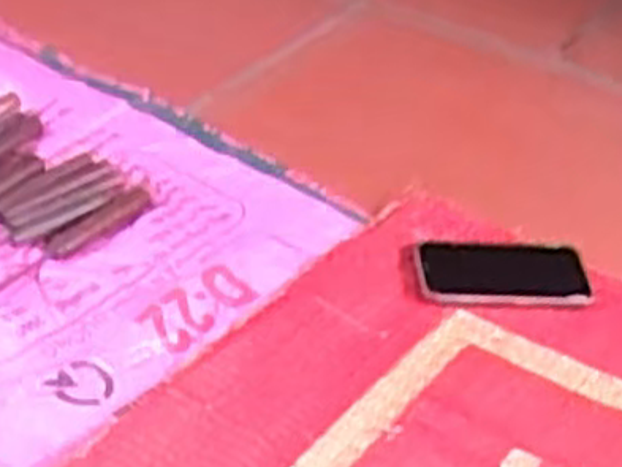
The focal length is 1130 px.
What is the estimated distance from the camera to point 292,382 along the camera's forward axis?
2.692 feet

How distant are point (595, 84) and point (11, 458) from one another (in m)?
0.683

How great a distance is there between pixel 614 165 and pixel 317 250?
1.217 ft

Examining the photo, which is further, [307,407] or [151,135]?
[151,135]

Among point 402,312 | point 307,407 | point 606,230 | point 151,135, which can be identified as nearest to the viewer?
point 307,407

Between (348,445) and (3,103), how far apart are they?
0.473 meters

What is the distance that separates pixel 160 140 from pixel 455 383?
0.382m

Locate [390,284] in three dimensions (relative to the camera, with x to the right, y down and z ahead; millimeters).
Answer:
(65, 42, 919)

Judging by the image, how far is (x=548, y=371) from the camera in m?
0.862

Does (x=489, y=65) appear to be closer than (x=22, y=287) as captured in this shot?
No

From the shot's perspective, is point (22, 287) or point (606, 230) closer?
point (22, 287)

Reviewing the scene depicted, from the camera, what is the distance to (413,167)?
114.3cm

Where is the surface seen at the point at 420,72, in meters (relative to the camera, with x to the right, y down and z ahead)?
(0.107, -0.157, 1.103)

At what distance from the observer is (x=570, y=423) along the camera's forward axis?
81.7 cm

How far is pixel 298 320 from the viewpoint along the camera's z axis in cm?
86.9

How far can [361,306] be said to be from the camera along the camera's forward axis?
2.923 feet

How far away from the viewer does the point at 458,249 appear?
0.957 meters

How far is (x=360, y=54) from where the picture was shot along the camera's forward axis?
1.111m

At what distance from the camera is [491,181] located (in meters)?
1.167

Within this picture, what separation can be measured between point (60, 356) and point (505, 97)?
1.756ft

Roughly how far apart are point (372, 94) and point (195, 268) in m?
0.291

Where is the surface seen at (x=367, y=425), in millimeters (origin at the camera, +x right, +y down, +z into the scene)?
(41, 137, 795)

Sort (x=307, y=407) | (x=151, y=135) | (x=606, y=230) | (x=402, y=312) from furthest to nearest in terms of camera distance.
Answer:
(x=606, y=230)
(x=151, y=135)
(x=402, y=312)
(x=307, y=407)
